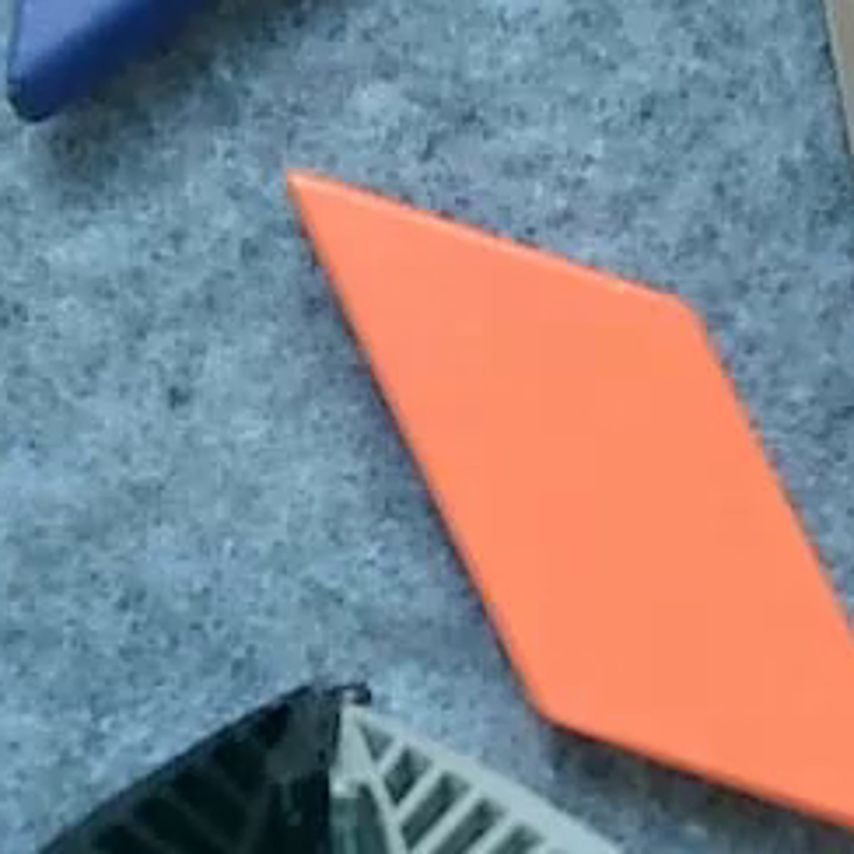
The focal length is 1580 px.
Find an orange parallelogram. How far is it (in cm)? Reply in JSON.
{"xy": [624, 505], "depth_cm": 12.3}
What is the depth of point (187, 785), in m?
0.112
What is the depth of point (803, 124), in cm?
13.3
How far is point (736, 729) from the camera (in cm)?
12.1
